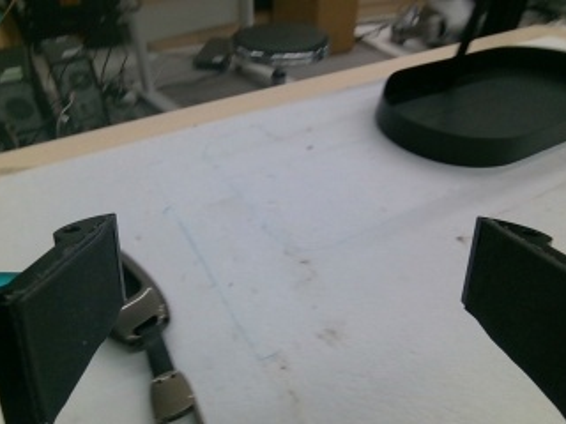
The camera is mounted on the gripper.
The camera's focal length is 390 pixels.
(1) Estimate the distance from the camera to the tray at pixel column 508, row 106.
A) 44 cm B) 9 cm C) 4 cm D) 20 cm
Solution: A
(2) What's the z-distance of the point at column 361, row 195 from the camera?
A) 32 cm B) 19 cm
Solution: A
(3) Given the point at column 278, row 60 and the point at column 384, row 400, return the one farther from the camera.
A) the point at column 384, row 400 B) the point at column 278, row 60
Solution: B
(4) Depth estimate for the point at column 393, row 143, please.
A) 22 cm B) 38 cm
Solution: B
